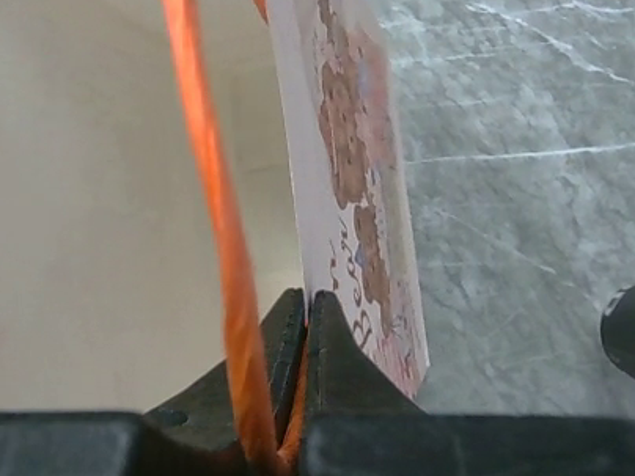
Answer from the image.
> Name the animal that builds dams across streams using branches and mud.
The beaver
> how far is it the spot at pixel (x=582, y=325) to the table @ (x=510, y=90)
[cm] A rough figure will do.
17cm
> Please report the distance between the lens and the spot at pixel (x=528, y=398). [cm] A rough figure will do.
42cm
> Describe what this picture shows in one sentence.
A dark gripper is at the edge of a pale item printed with brown figures, with an orange cord-like strip in front and a grey surface behind.
> Give me the depth of the table @ (x=510, y=90). [cm] A rough figure will do.
44cm
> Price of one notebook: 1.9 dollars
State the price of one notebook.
1.9 dollars
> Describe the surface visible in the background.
It is a grey, marble-like surface with white veins.
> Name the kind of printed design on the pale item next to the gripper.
Brown cartoon-like figures and lettering
